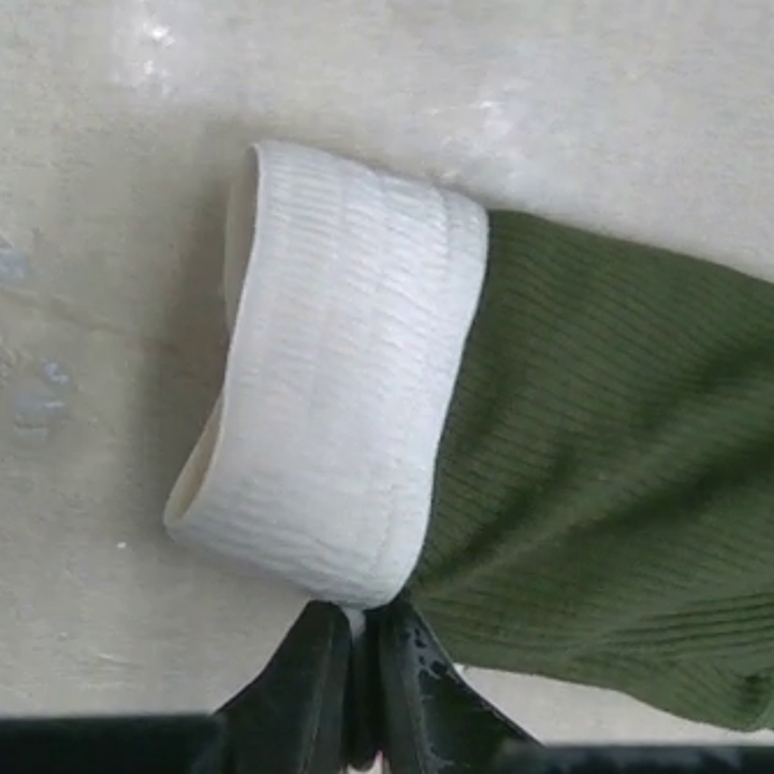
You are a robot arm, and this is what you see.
How far should the jaws open to grab the ribbed fabric at [302, 497]? (in m)
Answer:
0.029 m.
What would the ribbed fabric at [302, 497] measure tip to tip? (in m)
Answer:
0.054 m.
